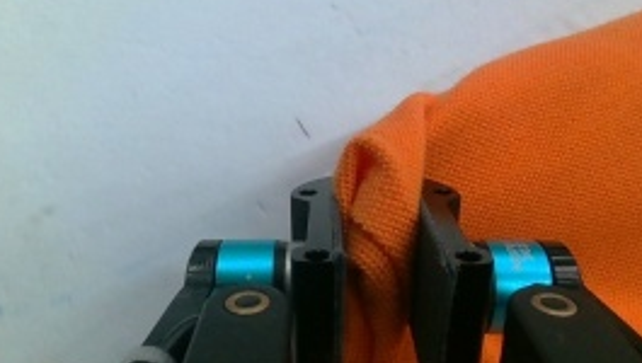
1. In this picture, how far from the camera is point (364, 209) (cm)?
The camera is 9.2 cm from point (364, 209).
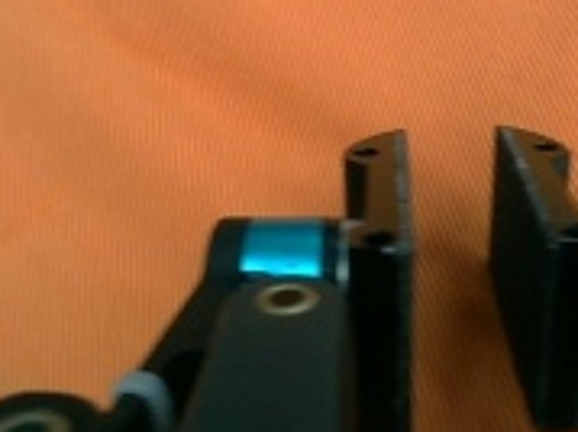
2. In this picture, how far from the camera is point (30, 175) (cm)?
The camera is 12.6 cm from point (30, 175).
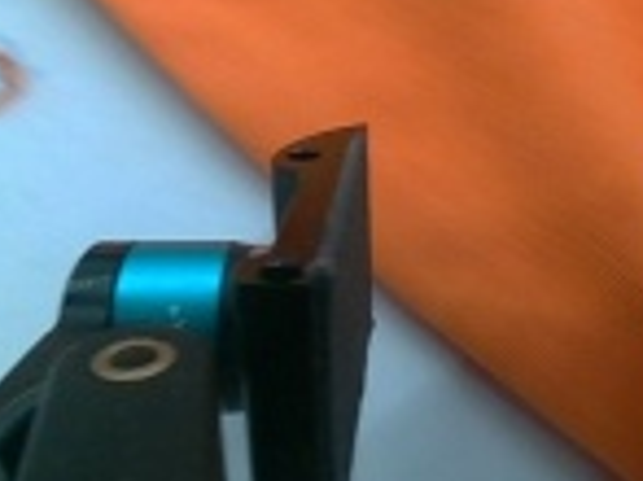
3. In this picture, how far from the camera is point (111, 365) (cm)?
The camera is 7.2 cm from point (111, 365).
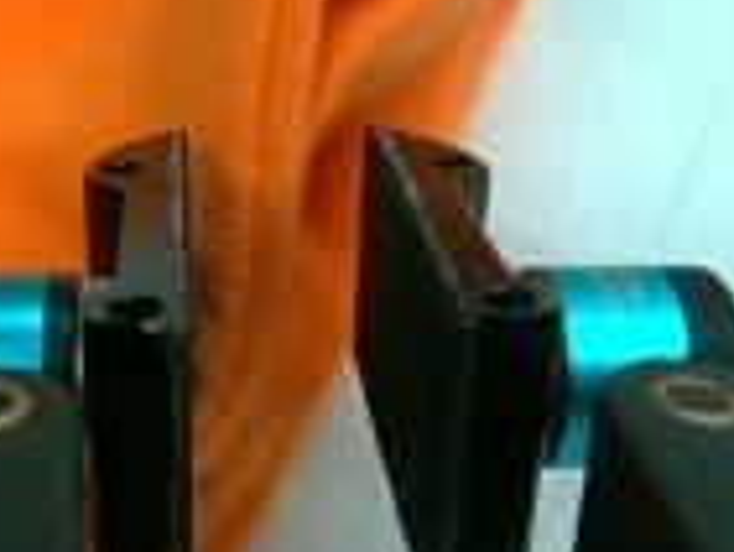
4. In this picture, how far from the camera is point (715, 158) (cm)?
The camera is 14.2 cm from point (715, 158).
